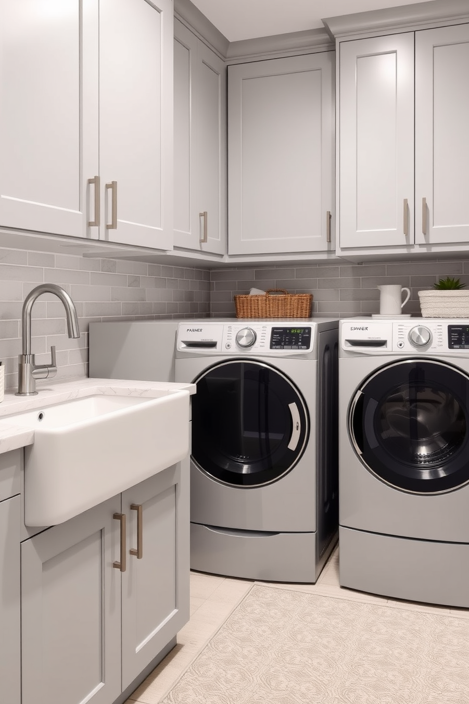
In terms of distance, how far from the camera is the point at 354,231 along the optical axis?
9.24 ft

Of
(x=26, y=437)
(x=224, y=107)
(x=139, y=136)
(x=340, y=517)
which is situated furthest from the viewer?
(x=224, y=107)

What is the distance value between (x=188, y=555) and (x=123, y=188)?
1270mm

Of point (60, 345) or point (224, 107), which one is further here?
point (224, 107)

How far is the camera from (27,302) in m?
1.93

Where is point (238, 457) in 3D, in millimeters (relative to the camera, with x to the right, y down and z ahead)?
(18, 451, 2591)

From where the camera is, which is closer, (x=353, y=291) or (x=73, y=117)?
(x=73, y=117)

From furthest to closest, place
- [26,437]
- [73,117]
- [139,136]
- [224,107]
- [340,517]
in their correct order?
[224,107] → [340,517] → [139,136] → [73,117] → [26,437]

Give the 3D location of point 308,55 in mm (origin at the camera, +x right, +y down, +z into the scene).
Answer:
(356, -1429, 2928)

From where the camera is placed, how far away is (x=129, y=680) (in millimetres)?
1711

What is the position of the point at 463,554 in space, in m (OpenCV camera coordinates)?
(0.89, 0.79, 2.35)

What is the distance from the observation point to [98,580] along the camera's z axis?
5.17 feet

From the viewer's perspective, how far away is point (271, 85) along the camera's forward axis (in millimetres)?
3002

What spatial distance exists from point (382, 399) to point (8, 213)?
5.14 feet

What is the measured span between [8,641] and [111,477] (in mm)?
422

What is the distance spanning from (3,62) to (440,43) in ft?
6.38

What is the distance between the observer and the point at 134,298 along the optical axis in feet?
9.43

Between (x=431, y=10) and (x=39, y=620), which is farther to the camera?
(x=431, y=10)

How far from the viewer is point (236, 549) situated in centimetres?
260

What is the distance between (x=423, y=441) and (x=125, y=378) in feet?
4.09

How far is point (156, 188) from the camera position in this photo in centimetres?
228

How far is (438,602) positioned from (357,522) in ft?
1.40

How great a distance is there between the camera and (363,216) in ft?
9.20
